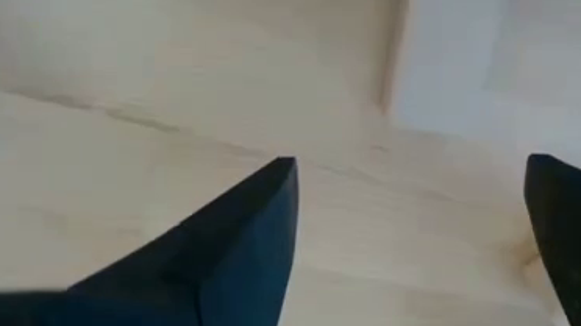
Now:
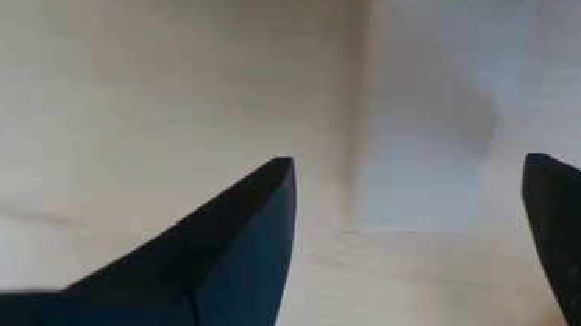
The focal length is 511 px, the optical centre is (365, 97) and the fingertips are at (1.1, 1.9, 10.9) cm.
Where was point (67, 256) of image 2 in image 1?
[168, 157]
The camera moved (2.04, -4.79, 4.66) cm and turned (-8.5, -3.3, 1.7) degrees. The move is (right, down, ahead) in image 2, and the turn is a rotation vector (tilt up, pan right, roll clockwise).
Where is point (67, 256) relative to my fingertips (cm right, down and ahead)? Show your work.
In image 1: (168, 157)
Lens distortion: small
With the camera's turn undone = (168, 157) rotated by (8.5, 3.3, -1.7) degrees = (203, 86)
Disparity in y = 86 − 256 = -170 px
Pixels from centre = 86 − 97 = -11 px
Depth = (focal length × move down − pixels from centre × move ahead) / disparity = (511 × (-4.79) − (-11) × 4.66) / (-170) = (-2447.69 − (-51.26)) / (-170) = -2396.43 / (-170) = 14.1 cm
Right of the camera = (x − centre x) × depth / focal length = (67 − 365) × 14.1 / 511 = -8.2 cm
Down from the camera = (y − centre y) × depth / focal length = (256 − 97) × 14.1 / 511 = 4.4 cm
From the fingertips = (right, down, depth) − fingertips = (-8.2, 4.4, 14.1) − (1.1, 1.9, 10.9) = (-9.3, 2.5, 3.2) cm
Between the fingers? no
